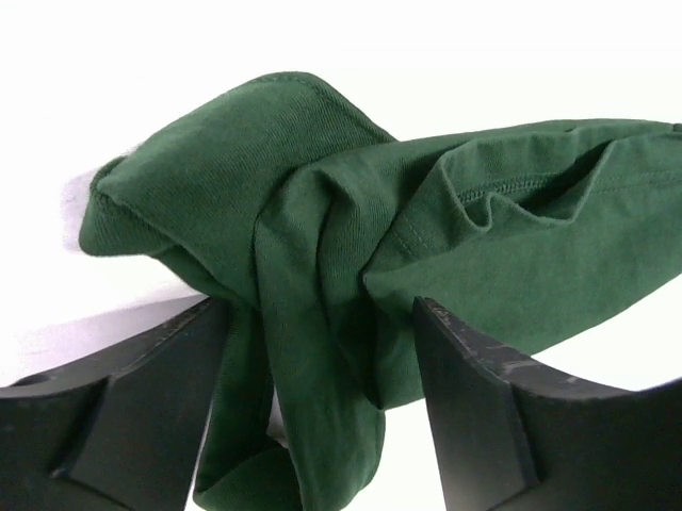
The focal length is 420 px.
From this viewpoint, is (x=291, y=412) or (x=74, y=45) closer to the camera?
(x=74, y=45)

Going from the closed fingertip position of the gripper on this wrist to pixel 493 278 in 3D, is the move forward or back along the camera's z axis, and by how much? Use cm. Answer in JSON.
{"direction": "forward", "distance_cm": 2.9}

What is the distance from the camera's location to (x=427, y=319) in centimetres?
12.3

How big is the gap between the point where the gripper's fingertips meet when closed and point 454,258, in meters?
0.06

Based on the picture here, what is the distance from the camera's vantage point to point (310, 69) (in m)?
0.14

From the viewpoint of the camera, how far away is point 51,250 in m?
0.12

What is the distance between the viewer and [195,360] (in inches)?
4.59

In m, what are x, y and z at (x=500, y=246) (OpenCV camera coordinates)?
(0.071, -0.006, 0.177)

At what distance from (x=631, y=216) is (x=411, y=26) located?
140 millimetres

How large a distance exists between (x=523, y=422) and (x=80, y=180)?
12.6cm

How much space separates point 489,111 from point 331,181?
96 mm

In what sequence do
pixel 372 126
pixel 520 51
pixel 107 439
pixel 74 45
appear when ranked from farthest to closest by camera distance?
pixel 520 51
pixel 372 126
pixel 74 45
pixel 107 439

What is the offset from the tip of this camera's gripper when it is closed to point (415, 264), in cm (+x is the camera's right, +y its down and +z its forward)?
(3.5, -1.5, 0.4)

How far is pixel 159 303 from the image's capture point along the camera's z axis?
14.1 cm

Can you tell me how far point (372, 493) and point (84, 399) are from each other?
187 mm

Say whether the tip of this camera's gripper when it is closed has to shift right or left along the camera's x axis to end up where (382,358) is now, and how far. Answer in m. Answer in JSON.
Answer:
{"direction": "right", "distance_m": 0.023}

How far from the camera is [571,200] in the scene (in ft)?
0.53

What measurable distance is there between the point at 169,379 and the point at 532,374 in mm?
80

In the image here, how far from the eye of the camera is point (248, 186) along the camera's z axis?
0.385ft

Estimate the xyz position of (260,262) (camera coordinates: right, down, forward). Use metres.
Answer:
(-0.023, 0.001, 0.131)

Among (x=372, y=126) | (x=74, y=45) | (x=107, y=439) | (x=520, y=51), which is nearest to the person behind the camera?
(x=107, y=439)

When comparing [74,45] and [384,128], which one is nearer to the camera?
[74,45]

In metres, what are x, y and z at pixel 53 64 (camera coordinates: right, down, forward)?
(-0.073, -0.051, 0.108)

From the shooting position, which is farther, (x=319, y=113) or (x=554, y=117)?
(x=554, y=117)

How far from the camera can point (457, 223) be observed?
13.3 centimetres

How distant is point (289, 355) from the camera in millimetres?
141

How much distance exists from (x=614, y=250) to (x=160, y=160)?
0.20 m
